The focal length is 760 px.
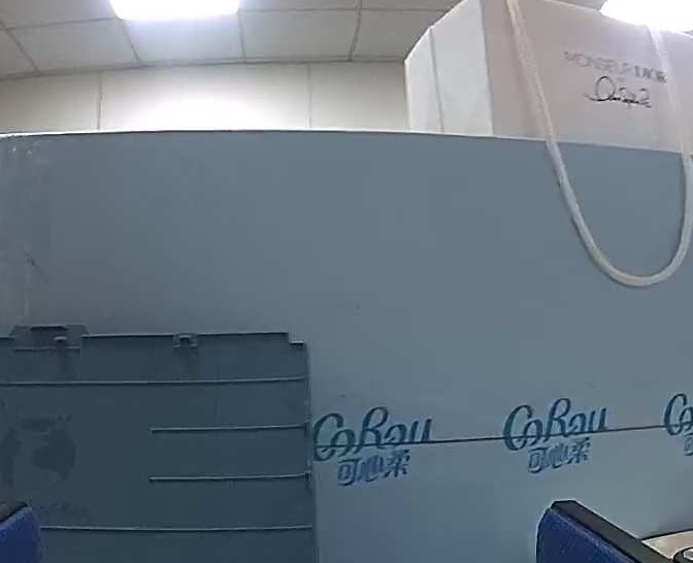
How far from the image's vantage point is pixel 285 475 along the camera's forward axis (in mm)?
262

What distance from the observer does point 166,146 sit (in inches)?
12.62

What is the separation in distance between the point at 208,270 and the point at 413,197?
94 mm

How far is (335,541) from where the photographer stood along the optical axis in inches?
12.13

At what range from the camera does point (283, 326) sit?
1.041ft

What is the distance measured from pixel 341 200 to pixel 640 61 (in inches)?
8.02

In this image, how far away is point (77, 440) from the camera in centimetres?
26.2

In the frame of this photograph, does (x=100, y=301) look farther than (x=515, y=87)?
No

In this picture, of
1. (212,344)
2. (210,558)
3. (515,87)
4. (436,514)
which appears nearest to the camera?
(210,558)

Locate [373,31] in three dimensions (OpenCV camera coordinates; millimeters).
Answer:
(154, -1290, 3838)

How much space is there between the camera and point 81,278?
30.5 centimetres

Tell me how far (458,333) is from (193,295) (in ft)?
0.374

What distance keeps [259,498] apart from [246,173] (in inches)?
5.48

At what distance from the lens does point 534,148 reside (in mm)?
352

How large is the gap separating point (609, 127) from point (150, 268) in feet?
0.804

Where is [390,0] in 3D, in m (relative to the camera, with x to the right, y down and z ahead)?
(0.222, -1.335, 3.496)

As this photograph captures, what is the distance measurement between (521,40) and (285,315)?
183 mm

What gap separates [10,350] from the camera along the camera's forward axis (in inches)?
10.97

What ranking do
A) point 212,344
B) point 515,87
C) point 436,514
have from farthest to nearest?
point 515,87 > point 436,514 > point 212,344

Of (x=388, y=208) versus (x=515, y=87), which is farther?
(x=515, y=87)

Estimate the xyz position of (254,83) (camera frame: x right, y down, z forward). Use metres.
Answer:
(-0.494, -1.093, 4.117)

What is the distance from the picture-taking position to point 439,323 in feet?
1.082

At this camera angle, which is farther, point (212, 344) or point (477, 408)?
point (477, 408)
